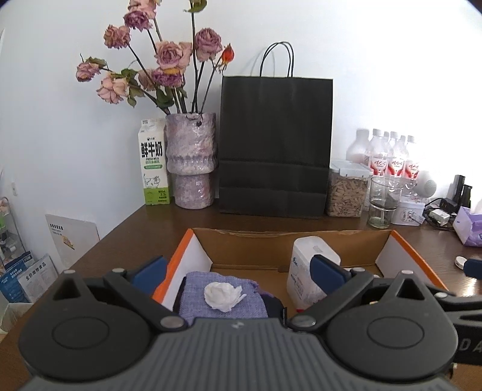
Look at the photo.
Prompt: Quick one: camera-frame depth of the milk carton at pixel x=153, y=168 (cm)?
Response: roughly 56.5 centimeters

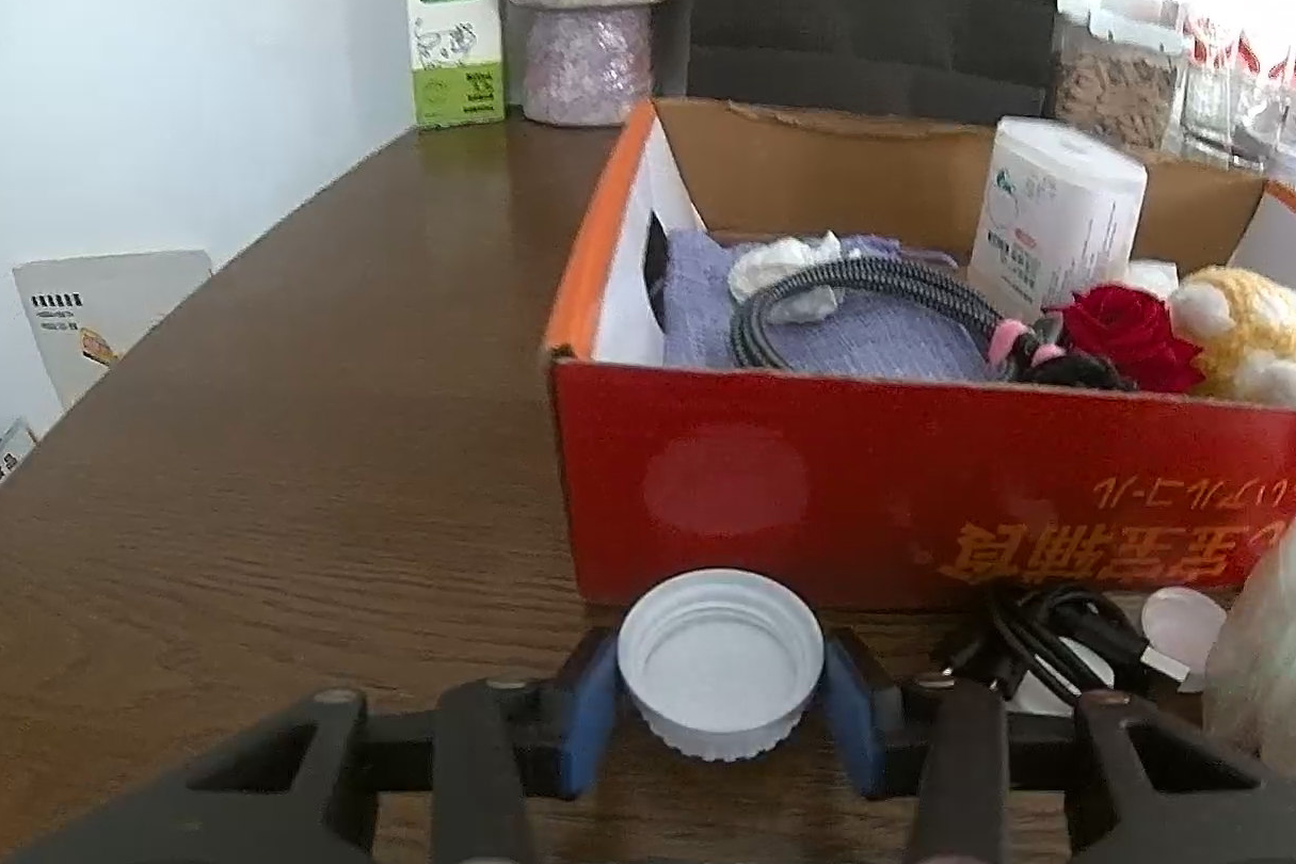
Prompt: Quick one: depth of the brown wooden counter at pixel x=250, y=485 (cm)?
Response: roughly 22.9 centimeters

